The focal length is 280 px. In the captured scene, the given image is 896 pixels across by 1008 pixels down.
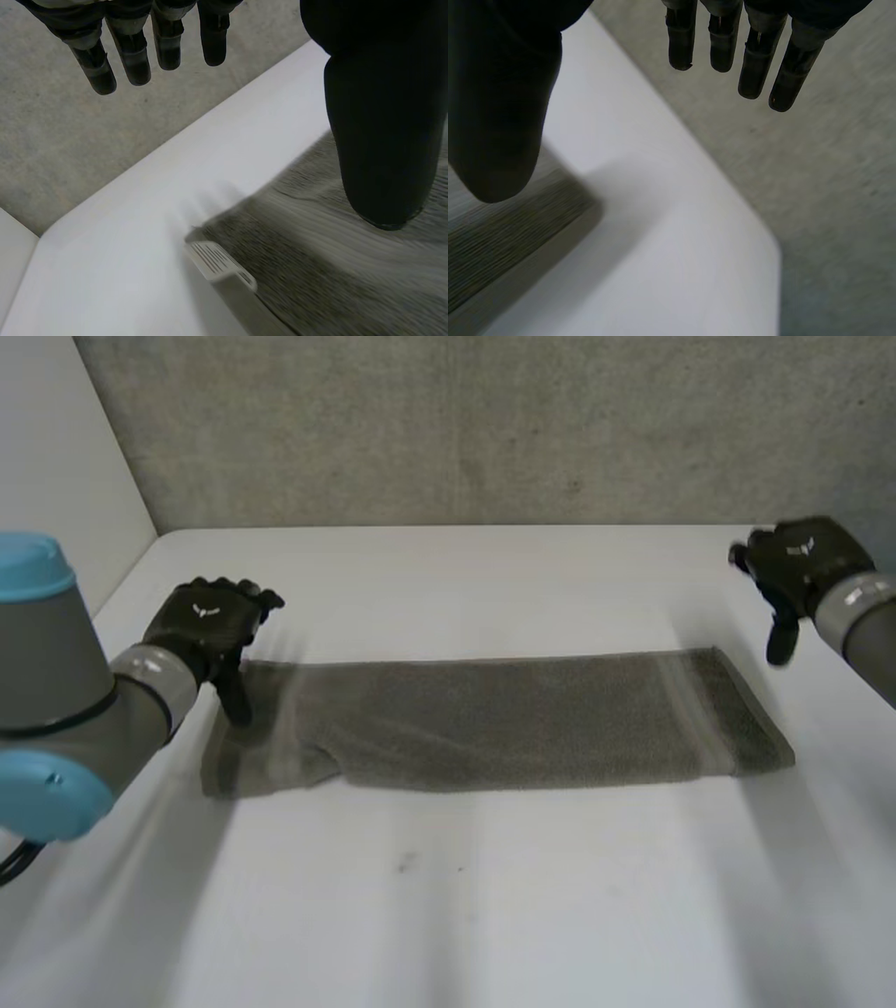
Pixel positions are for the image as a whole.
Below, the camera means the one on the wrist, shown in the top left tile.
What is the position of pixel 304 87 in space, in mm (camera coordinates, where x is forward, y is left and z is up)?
(471, -138, 143)

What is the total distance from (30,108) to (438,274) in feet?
2.080

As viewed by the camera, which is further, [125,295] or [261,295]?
[125,295]

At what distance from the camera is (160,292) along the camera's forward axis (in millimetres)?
260

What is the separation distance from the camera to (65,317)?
0.309 metres

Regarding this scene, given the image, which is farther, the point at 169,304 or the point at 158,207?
the point at 158,207

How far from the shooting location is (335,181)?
0.831ft

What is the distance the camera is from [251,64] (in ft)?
2.163

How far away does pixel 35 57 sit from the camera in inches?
19.54

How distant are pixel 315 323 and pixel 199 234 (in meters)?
0.157

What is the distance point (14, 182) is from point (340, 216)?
60.6cm

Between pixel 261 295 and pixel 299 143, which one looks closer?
pixel 261 295

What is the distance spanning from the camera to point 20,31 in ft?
1.568

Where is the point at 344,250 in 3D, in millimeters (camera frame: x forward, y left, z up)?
(196, -85, -58)

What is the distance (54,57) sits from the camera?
0.507 meters

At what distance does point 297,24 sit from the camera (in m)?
0.673

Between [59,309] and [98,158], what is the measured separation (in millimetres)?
335

